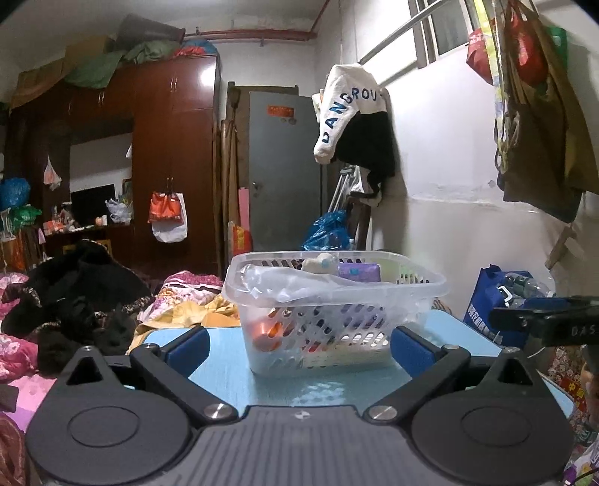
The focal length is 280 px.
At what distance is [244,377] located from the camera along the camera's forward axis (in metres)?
0.342

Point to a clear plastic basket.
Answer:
(419, 295)

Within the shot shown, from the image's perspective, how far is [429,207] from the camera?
118.6cm

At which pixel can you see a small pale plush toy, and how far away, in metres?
(320, 262), 0.346 metres

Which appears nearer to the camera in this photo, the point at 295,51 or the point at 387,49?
the point at 387,49

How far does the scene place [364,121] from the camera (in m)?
1.350

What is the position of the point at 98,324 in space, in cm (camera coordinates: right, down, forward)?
(-78.3, 22.7, 86.5)

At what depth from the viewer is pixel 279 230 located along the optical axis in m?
2.860

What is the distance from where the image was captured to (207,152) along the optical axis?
2.242 meters

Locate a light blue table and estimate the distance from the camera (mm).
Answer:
(261, 385), 329 mm

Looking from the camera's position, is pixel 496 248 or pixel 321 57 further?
pixel 321 57

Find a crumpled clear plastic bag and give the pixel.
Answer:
(277,282)

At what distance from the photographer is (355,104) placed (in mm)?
1255

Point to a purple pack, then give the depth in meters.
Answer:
[359, 270], 0.419 meters

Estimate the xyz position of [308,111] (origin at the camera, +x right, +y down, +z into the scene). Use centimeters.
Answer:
(9.9, -161.7, 260.5)

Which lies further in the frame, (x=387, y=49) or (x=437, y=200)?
(x=387, y=49)

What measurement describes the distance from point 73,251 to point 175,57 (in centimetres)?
205.2

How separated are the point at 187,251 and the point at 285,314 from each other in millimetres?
2338

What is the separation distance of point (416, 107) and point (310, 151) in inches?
66.80

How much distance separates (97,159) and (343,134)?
277.3 centimetres

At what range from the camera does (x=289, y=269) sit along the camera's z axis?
30.2 centimetres

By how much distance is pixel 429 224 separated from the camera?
119.8 cm
